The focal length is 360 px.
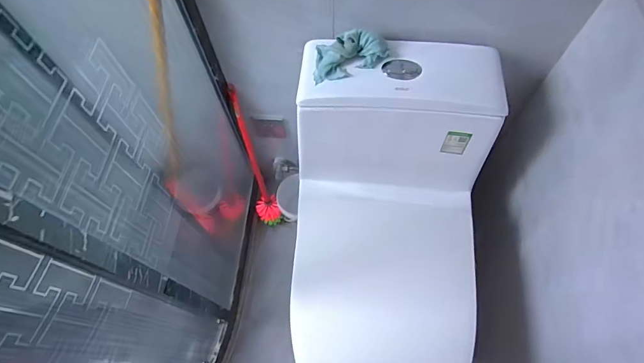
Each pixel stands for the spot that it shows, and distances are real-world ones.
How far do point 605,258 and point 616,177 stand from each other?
0.418 ft

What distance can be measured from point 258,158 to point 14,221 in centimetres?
84.1

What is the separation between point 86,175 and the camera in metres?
0.430

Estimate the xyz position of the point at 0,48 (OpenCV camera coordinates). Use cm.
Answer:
(-28.4, -11.8, 31.5)

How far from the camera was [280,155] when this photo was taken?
1177 mm

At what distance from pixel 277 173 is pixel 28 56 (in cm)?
83.6

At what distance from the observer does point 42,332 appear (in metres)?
0.424

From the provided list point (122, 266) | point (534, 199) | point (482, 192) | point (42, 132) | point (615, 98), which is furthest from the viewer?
point (482, 192)

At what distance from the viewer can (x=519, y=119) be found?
32.96 inches

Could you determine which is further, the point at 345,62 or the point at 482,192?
the point at 482,192

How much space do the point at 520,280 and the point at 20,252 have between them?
2.930 feet

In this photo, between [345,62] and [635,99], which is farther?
[345,62]

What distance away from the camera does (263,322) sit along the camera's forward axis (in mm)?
1071

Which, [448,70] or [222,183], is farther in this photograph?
[222,183]

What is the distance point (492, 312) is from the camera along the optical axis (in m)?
0.900

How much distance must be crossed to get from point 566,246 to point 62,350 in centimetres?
81.6

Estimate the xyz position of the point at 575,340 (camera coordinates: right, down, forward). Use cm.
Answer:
(44.2, 27.7, 64.1)

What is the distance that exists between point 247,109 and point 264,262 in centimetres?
49.3

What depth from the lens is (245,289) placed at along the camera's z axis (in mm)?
1127

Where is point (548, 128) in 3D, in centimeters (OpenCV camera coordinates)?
(46.6, -11.0, 75.3)

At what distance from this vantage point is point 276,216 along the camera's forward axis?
116.7 centimetres

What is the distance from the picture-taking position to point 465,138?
2.291ft

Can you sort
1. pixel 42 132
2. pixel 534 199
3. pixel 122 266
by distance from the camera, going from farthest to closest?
pixel 534 199 > pixel 122 266 > pixel 42 132
